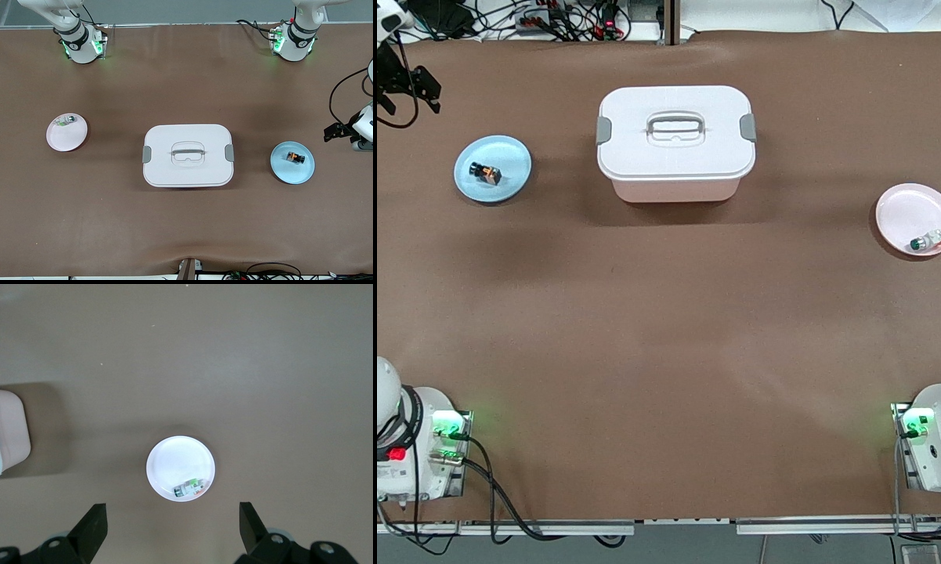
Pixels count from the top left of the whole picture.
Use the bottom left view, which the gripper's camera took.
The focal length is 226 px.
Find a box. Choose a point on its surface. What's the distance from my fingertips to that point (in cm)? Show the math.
Where the fingertips would meet: at (172, 507), depth ≈ 16.4 cm
Box: at (11, 430), depth ≈ 54.2 cm
Ahead = object depth − fingertip depth = 54.2 − 16.4 = 37.8 cm
Right of the fingertips ≈ -41.8 cm
Down from the fingertips ≈ -4.7 cm
Distance = √(ahead² + right² + down²) = √(37.8² + (-41.8)² + (-4.7)²) = 56.6 cm
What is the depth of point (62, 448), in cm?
62.7
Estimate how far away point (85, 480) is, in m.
0.639
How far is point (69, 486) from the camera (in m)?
0.643
